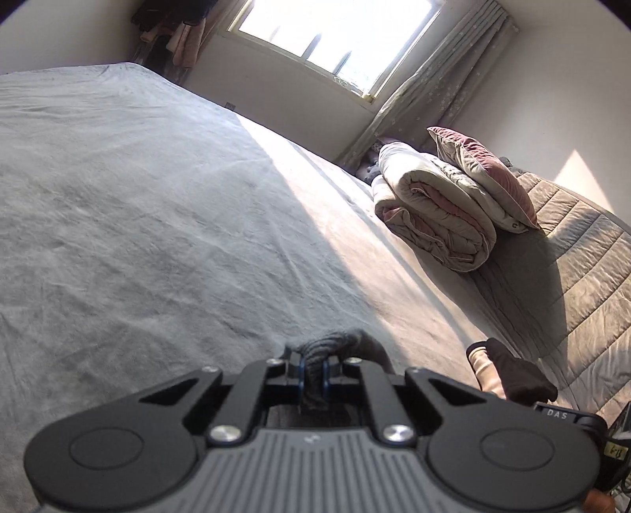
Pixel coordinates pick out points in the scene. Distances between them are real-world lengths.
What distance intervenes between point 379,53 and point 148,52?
75.12 inches

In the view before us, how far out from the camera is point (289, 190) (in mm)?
716

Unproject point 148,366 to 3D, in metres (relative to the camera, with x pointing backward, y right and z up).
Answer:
(-0.202, -0.129, -0.070)

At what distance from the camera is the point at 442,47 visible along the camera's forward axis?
5.258 ft

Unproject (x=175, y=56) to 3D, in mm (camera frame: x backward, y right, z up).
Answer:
(-1580, -1025, 1672)

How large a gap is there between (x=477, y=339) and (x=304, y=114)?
2134 millimetres

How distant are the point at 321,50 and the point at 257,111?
0.779 m

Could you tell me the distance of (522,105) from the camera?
4.405ft

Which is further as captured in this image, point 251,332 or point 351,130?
point 351,130

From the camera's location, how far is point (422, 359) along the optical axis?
1.444 feet

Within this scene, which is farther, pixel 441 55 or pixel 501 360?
pixel 441 55

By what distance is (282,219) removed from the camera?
55.2 cm

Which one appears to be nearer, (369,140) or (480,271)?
(480,271)

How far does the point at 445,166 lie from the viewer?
44.46 inches

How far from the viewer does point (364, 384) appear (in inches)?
3.45

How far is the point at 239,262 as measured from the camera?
0.376m

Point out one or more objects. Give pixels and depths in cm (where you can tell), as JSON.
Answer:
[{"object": "grey knitted sweater", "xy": [335, 340]}, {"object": "wide bed", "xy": [138, 217], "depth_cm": 32.3}, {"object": "rolled duvet", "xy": [434, 213], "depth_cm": 96.7}, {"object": "pillow", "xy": [481, 174], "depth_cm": 88.6}]

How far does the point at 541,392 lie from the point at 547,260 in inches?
27.73
